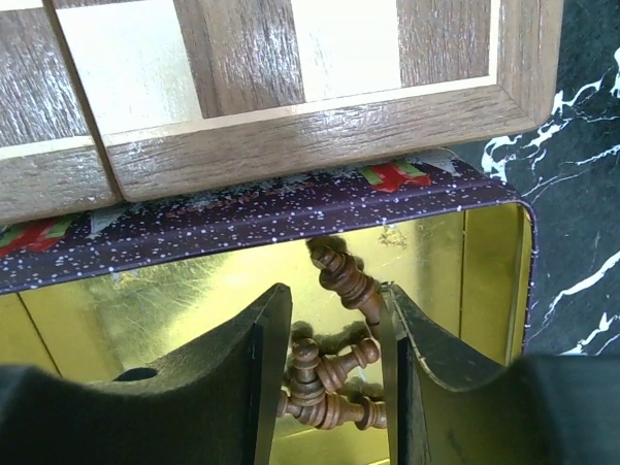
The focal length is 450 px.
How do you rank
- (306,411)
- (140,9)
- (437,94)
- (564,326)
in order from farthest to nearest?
1. (564,326)
2. (306,411)
3. (437,94)
4. (140,9)

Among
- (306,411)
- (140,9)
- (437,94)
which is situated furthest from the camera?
(306,411)

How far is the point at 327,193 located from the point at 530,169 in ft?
0.331

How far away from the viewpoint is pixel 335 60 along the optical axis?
12.9 centimetres

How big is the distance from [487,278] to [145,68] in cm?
13.7

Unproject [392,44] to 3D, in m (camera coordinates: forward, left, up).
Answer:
(0.130, -0.024, 0.055)

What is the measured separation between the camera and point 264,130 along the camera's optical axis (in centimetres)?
13.4

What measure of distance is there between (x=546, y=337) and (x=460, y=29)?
0.575 ft

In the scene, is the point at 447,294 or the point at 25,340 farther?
the point at 447,294

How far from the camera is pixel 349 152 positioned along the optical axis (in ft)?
0.462

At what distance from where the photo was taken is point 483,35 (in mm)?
133

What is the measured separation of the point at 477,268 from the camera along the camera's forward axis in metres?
0.180

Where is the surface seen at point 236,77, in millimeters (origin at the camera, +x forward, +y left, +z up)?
(127, 20, 43)

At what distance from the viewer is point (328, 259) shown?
16.6 cm

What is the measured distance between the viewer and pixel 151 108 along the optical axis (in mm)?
126

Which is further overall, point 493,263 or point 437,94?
point 493,263

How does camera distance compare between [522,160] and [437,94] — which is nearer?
[437,94]

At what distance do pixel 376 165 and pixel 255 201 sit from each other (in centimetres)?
4.5

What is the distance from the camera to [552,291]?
0.709 feet

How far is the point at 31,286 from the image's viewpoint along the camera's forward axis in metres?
0.112

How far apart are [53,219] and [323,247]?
8.8 centimetres

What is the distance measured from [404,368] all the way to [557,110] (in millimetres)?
146

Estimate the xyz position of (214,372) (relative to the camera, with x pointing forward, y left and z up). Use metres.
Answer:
(0.076, 0.016, -0.023)
